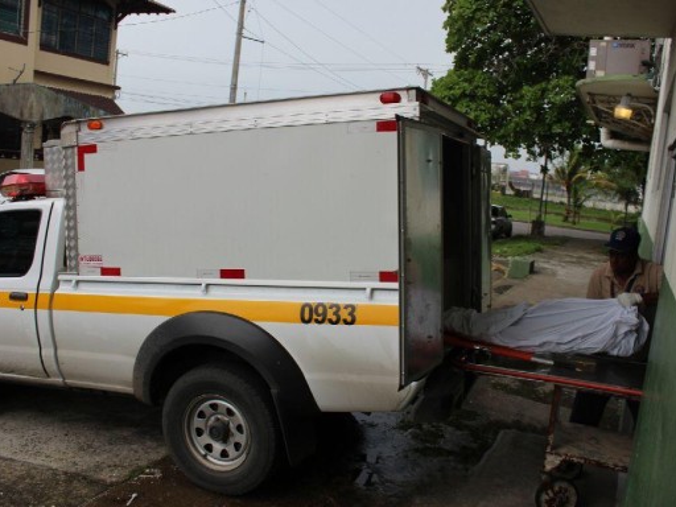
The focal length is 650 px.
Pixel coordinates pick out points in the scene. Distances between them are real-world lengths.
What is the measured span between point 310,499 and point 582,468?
1.77 meters

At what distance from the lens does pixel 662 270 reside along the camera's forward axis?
4363mm

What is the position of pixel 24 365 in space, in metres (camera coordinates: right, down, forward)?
(-2.20, 0.78, 4.56)

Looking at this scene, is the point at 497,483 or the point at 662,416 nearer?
the point at 662,416

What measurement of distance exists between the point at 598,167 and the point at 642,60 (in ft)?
42.3

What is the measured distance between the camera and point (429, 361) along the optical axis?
379 centimetres

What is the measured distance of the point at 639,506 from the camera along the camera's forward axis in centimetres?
260

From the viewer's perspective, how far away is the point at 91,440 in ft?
15.4

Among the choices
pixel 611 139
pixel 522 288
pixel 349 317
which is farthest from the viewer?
pixel 611 139

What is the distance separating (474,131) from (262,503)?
121 inches

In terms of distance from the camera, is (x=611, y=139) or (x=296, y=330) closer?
(x=296, y=330)

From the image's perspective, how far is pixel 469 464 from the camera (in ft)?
14.8

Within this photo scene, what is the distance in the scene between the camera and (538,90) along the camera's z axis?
1923 centimetres

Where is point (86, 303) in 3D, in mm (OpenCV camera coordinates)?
(-1645, 324, 4250)

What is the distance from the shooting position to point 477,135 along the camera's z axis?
4.98 metres

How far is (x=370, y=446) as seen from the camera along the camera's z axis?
474 centimetres

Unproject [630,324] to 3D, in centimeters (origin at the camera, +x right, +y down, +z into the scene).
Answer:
(181, 44, 397)

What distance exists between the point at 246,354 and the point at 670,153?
4123 mm

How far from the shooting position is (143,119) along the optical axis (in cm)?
410

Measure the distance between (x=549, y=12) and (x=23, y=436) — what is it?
6147mm

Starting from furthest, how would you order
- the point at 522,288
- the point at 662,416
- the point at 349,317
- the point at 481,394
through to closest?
the point at 522,288 → the point at 481,394 → the point at 349,317 → the point at 662,416

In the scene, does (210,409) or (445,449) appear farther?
(445,449)

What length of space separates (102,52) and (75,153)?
75.5ft
